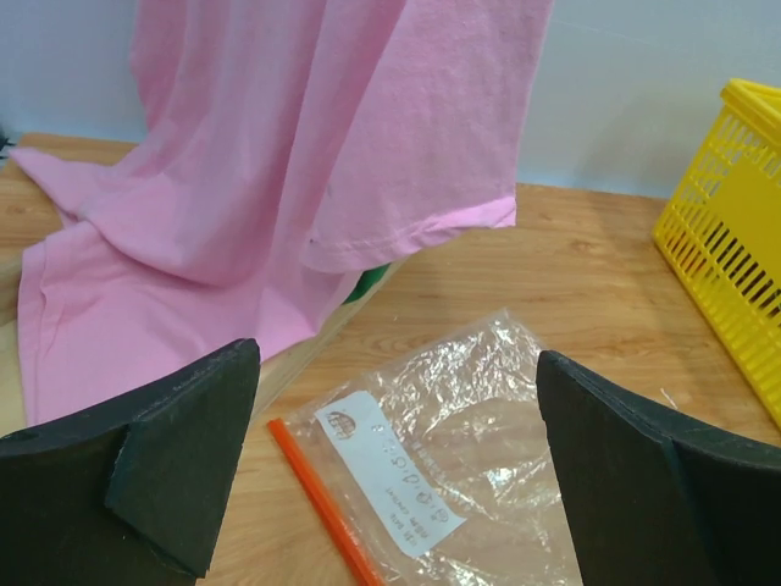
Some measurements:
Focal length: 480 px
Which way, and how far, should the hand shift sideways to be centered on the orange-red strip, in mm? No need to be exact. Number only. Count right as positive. -25
